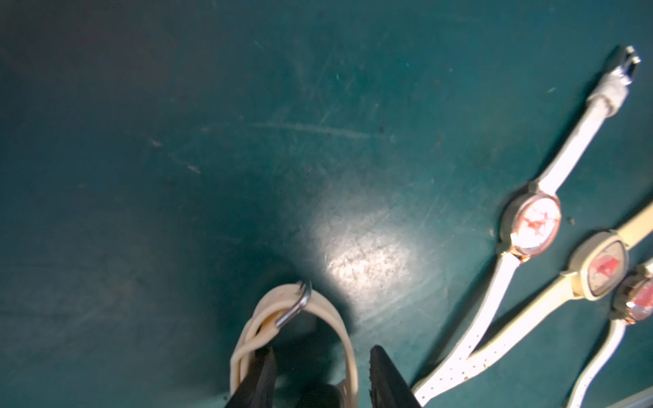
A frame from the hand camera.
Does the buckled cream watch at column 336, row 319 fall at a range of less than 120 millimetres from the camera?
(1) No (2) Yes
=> (2) Yes
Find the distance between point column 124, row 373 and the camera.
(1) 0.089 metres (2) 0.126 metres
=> (1) 0.089 metres
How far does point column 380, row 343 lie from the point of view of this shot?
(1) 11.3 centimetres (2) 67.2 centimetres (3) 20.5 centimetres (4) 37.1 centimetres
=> (1) 11.3 centimetres
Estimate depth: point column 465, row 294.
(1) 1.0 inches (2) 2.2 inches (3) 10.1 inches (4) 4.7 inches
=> (4) 4.7 inches
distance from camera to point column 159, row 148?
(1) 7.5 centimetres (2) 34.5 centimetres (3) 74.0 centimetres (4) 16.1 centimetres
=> (1) 7.5 centimetres
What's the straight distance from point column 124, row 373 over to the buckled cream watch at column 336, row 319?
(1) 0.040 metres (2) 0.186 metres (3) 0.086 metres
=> (3) 0.086 metres
